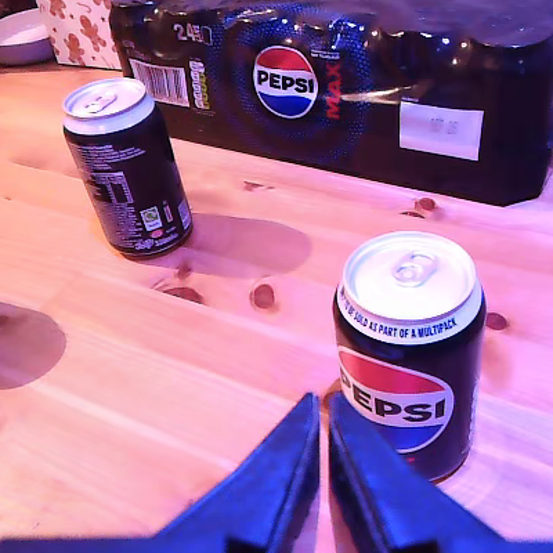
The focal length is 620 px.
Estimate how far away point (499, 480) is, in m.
0.308
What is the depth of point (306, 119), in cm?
50.8
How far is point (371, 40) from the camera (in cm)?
44.5
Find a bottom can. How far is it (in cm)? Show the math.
Pixel: (409, 299)
Opposite edges: (339, 346), (479, 361)
Apparent size = sqrt((479 - 339)^2 + (361 - 346)^2) = 141 px
Actual size: about 5.8 cm
Distance = focal length * actual size / apparent size = 620 * 5.8 / 141 = 25.5 cm
